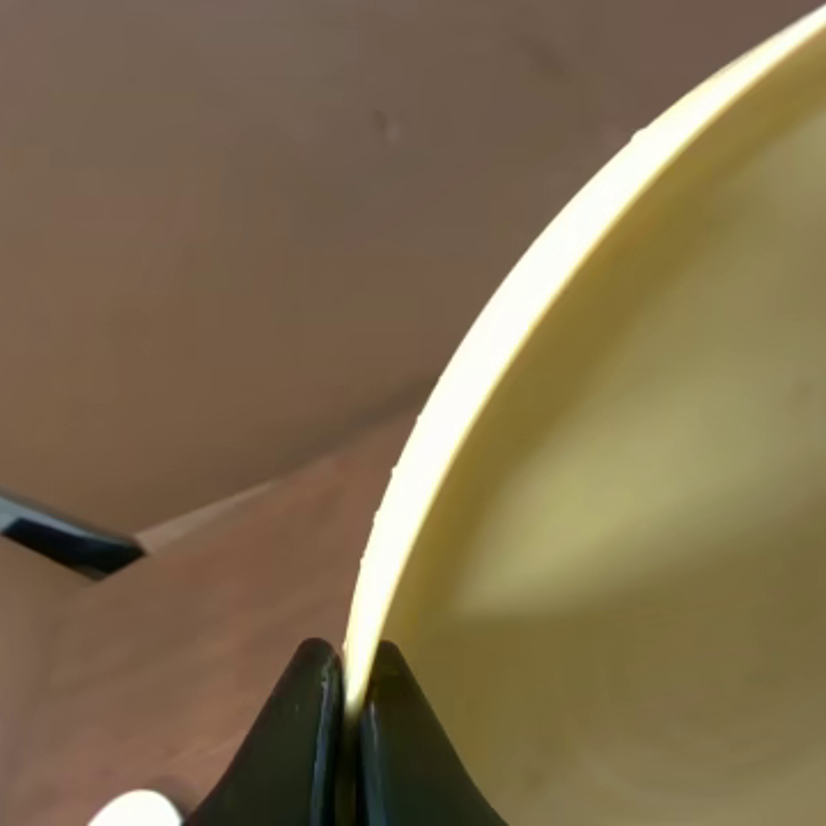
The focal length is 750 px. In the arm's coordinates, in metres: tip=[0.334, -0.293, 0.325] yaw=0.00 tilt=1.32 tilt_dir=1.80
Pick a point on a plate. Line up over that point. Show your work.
Plate: at (756, 437)
Spot straight below the gripper: (467, 744)
Offset right in the picture ≈ 0.055 m
Offset up in the picture ≈ 0.021 m
Picture right, in the arm's axes = (cos(yaw), sin(yaw)) = (cos(0.00), sin(0.00)) = (1.000, 0.000)
Picture up, in the arm's axes = (-sin(yaw), cos(yaw)) = (0.000, 1.000)
Move = offset right * picture right + offset up * picture up = 0.055 * (1.000, 0.000) + 0.021 * (0.000, 1.000) = (0.055, 0.021) m
New position = tip + move = (0.334, -0.293) + (0.055, 0.021) = (0.389, -0.272) m
Distance to move = sqrt(0.055^2 + 0.021^2) = 0.059 m
Lined up before moving (within 0.02 m)? 0.059 >= 0.02, so no
